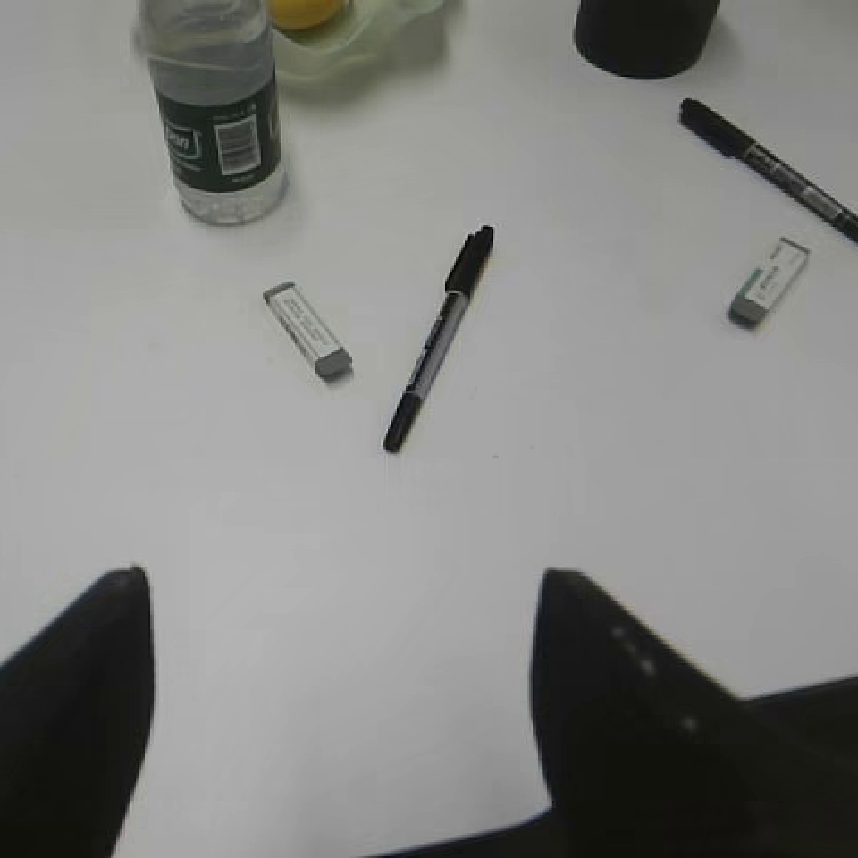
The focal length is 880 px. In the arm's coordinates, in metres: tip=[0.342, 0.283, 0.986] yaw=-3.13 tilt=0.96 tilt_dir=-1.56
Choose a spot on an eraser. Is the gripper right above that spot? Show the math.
Eraser: at (317, 344)
Where the gripper would land: (329, 849)
Error right in the image: about -0.006 m
Error up in the image: about 0.208 m
Image right, in the arm's axes = (cos(yaw), sin(yaw)) = (cos(-3.13), sin(-3.13)) = (-1.000, -0.012)
Image up, in the arm's axes = (-sin(yaw), cos(yaw)) = (0.012, -1.000)
Move = error right * image right + error up * image up = -0.006 * (-1.000, -0.012) + 0.208 * (0.012, -1.000) = (0.008, -0.208) m
Target = tip + move = (0.342, 0.283) + (0.008, -0.208) = (0.350, 0.075) m
Distance to move = sqrt(0.008^2 + (-0.208)^2) = 0.208 m
Lined up (within 0.02 m)? 0.208 >= 0.02, so no
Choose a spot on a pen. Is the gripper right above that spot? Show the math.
Pen: at (476, 249)
Where the gripper would land: (329, 849)
Error right in the image: about 0.073 m
Error up in the image: about 0.267 m
Image right, in the arm's axes = (cos(yaw), sin(yaw)) = (cos(-3.13), sin(-3.13)) = (-1.000, -0.012)
Image up, in the arm's axes = (-sin(yaw), cos(yaw)) = (0.012, -1.000)
Move = error right * image right + error up * image up = 0.073 * (-1.000, -0.012) + 0.267 * (0.012, -1.000) = (-0.070, -0.268) m
Target = tip + move = (0.342, 0.283) + (-0.070, -0.268) = (0.272, 0.015) m
Distance to move = sqrt((-0.070)^2 + (-0.268)^2) = 0.277 m
Lined up (within 0.02 m)? 0.277 >= 0.02, so no
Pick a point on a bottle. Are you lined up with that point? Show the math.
Bottle: at (206, 45)
Where the gripper would land: (329, 849)
Error right in the image: about -0.054 m
Error up in the image: about 0.300 m
Image right, in the arm's axes = (cos(yaw), sin(yaw)) = (cos(-3.13), sin(-3.13)) = (-1.000, -0.012)
Image up, in the arm's axes = (-sin(yaw), cos(yaw)) = (0.012, -1.000)
Move = error right * image right + error up * image up = -0.054 * (-1.000, -0.012) + 0.300 * (0.012, -1.000) = (0.058, -0.299) m
Target = tip + move = (0.342, 0.283) + (0.058, -0.299) = (0.400, -0.016) m
Distance to move = sqrt(0.058^2 + (-0.299)^2) = 0.305 m
Lined up (within 0.02 m)? 0.305 >= 0.02, so no
